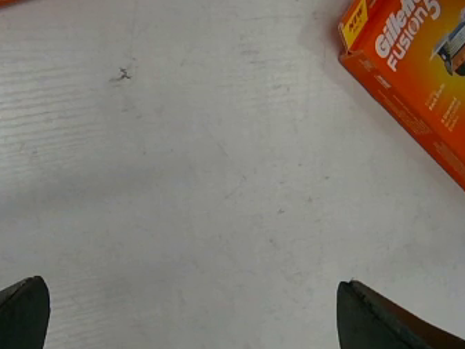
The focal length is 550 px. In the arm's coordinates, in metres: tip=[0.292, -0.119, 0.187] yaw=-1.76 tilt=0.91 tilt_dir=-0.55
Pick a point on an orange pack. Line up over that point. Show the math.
Orange pack: pixel (428, 48)
Spot straight below the gripper: (81, 240)
Error right in the picture ≈ 0.227 m
Error up in the picture ≈ 0.126 m
Picture right, in the arm's axes = (cos(yaw), sin(yaw)) = (cos(-1.76), sin(-1.76)) = (-0.188, -0.982)
Picture up, in the arm's axes = (-sin(yaw), cos(yaw)) = (0.982, -0.188)
Move = error right × picture right + error up × picture up = 0.227 × (-0.188, -0.982) + 0.126 × (0.982, -0.188) = (0.081, -0.247) m
New position = tip + move = (0.292, -0.119) + (0.081, -0.247) = (0.373, -0.366) m
Distance to move = √(0.081² + (-0.247)²) = 0.260 m
Lined up already (within 0.02 m)? 0.260 ≥ 0.02, so no
